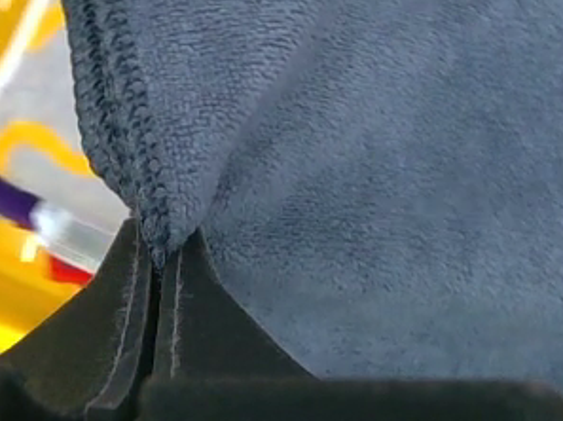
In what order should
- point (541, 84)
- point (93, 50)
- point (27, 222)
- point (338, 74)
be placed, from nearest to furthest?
point (93, 50) < point (338, 74) < point (541, 84) < point (27, 222)

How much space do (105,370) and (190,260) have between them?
0.142 feet

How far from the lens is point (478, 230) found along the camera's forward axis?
17.0 cm

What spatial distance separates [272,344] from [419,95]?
0.289ft

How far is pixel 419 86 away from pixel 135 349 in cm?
9.8

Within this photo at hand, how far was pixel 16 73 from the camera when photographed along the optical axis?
0.890ft

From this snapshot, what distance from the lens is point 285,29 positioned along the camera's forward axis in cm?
13.6

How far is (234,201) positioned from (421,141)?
0.046 metres

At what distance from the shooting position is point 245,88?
0.129m

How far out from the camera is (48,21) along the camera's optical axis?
11.04 inches

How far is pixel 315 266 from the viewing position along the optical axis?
15.8 centimetres

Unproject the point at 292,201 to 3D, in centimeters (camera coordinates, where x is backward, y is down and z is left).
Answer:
(-15.1, -0.2, -0.2)

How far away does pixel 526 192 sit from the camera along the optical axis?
173 mm

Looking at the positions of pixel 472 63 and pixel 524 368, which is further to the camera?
pixel 524 368

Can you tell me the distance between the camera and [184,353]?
82 mm

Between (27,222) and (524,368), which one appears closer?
(524,368)

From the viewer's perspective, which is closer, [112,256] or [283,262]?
[112,256]

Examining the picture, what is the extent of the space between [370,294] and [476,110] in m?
0.046

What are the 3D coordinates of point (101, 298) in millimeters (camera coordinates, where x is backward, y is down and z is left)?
(-100, 12, 25)

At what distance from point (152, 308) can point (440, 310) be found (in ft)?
0.294

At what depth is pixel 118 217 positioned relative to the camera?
27.5 centimetres

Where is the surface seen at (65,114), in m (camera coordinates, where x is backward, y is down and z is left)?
(-0.271, -0.036, 0.081)

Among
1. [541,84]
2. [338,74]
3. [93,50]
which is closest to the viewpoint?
[93,50]
